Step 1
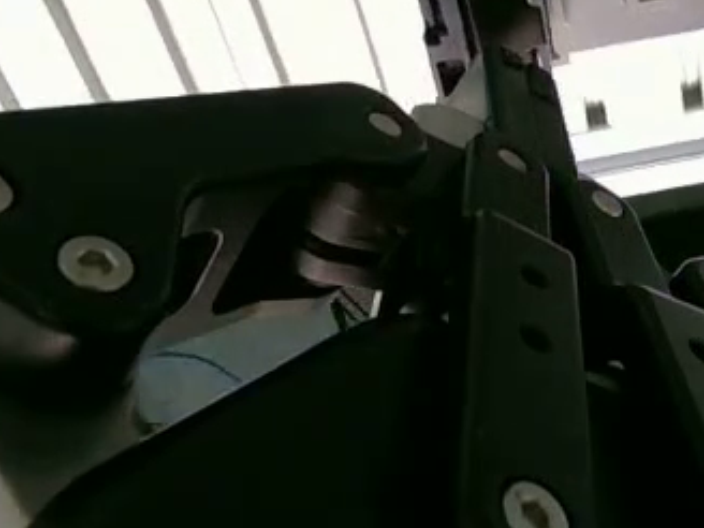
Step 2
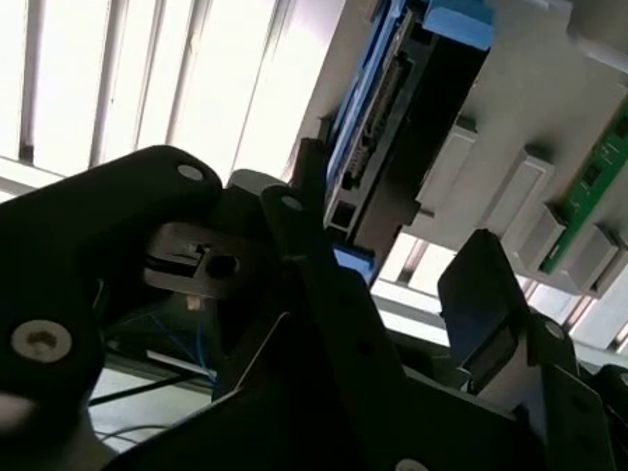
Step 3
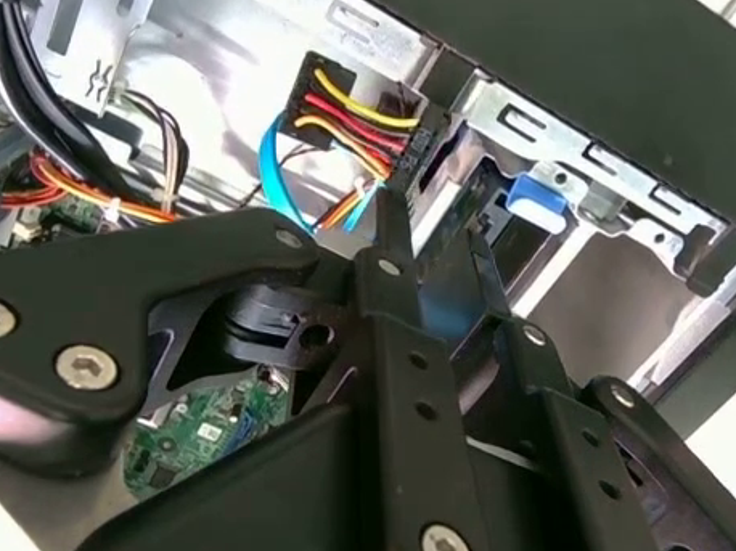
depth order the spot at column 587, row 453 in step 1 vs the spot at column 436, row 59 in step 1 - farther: The spot at column 436, row 59 in step 1
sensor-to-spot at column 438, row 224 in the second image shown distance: 12.7 in
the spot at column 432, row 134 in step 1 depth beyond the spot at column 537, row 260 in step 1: 1.3 in
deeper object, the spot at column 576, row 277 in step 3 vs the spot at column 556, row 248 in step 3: The spot at column 576, row 277 in step 3
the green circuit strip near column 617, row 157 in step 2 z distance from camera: 10.8 in
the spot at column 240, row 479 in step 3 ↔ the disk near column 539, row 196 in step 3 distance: 5.0 in
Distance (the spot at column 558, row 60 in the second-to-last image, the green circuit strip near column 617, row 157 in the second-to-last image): 2.3 in
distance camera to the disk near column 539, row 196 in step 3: 6.8 in
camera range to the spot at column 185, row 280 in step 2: 4.2 in
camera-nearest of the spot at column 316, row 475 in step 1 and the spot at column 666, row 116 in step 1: The spot at column 316, row 475 in step 1
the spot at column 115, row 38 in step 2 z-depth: 11.8 in
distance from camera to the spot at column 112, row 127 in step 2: 12.7 in
